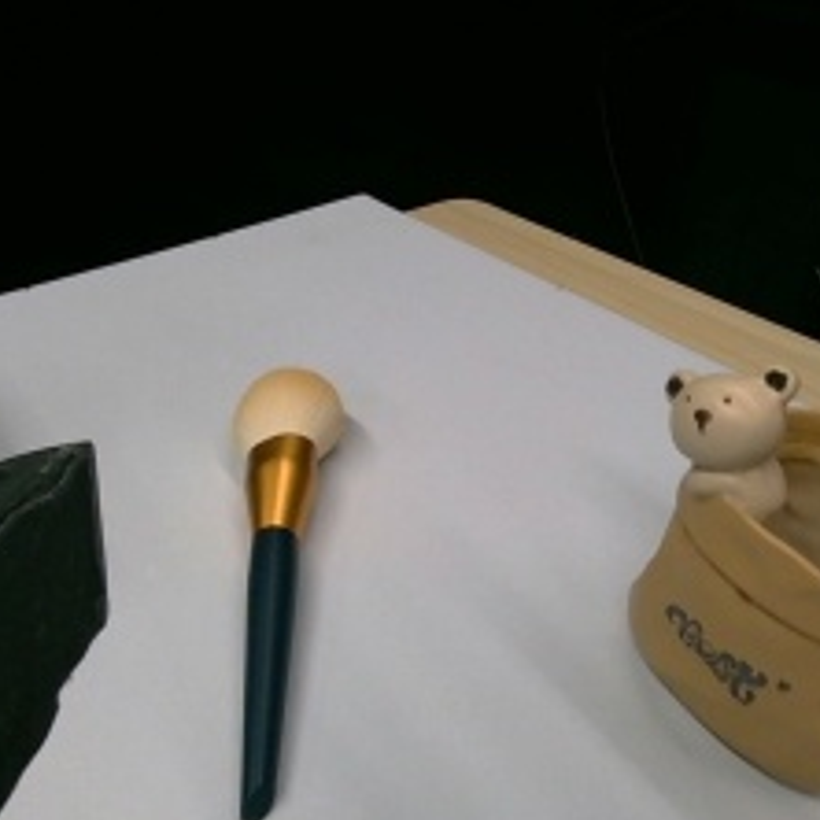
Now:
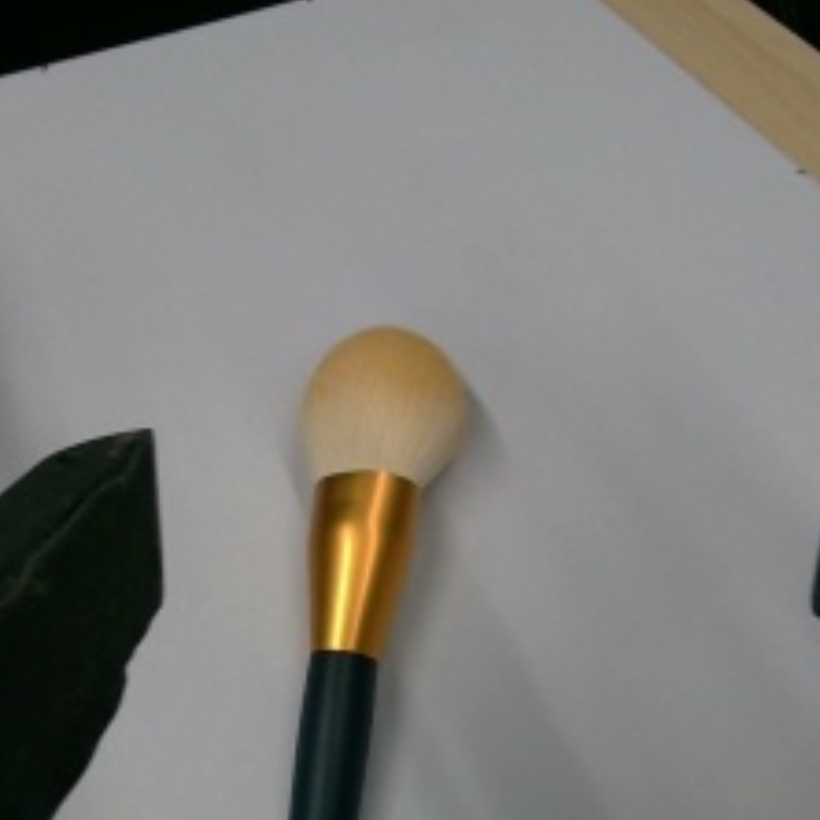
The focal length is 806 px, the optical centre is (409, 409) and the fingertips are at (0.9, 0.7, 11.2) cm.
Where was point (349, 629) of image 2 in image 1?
[278, 514]
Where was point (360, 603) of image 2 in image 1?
[284, 499]
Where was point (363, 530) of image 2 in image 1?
[282, 462]
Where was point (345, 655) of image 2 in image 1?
[277, 530]
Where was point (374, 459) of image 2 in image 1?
[285, 427]
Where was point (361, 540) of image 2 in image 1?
[281, 467]
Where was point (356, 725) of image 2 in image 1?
[286, 566]
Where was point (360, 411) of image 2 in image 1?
[273, 403]
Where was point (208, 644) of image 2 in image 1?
[178, 563]
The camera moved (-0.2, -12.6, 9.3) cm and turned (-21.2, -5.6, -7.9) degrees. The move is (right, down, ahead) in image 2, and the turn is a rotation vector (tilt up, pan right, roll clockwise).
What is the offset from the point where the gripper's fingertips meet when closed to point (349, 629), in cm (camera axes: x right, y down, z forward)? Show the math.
Same point in image 1: (278, 514)
Lens distortion: small
Corrected for the turn = (278, 514) rotated by (21.2, 5.6, 7.9) degrees = (364, 199)
Disparity in y = 199 - 629 = -430 px
Pixels from centre = 199 - 409 = -210 px
Depth = (focal length * move down - pixels from centre * move ahead) / disparity = (806 * (-12.6) - (-210) * 9.3) / (-430) = (-10155.6 - (-1953)) / (-430) = -8202.6 / (-430) = 19.1 cm
Right of the camera = (x - centre x) * depth / focal length = (349 - 409) * 19.1 / 806 = -1.4 cm
Down from the camera = (y - centre y) * depth / focal length = (629 - 409) * 19.1 / 806 = 5.2 cm
Offset = (right, down, depth) - fingertips = (-1.4, 5.2, 19.1) - (0.9, 0.7, 11.2) = (-2.3, 4.5, 7.9) cm
Between the fingers? no
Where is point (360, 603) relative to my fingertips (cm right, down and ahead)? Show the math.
Same point in image 1: (284, 499)
Lens distortion: small
Corrected for the turn = (284, 499) rotated by (21.2, 5.6, 7.9) degrees = (371, 184)
Disparity in y = 184 - 603 = -419 px
Pixels from centre = 184 - 409 = -225 px
Depth = (focal length * move down - pixels from centre * move ahead) / disparity = (806 * (-12.6) - (-225) * 9.3) / (-419) = (-10155.6 - (-2092.5)) / (-419) = -8063.1 / (-419) = 19.2 cm
Right of the camera = (x - centre x) * depth / focal length = (360 - 409) * 19.2 / 806 = -1.2 cm
Down from the camera = (y - centre y) * depth / focal length = (603 - 409) * 19.2 / 806 = 4.6 cm
Offset = (right, down, depth) - fingertips = (-1.2, 4.6, 19.2) - (0.9, 0.7, 11.2) = (-2.1, 3.9, 8.0) cm
Between the fingers? no
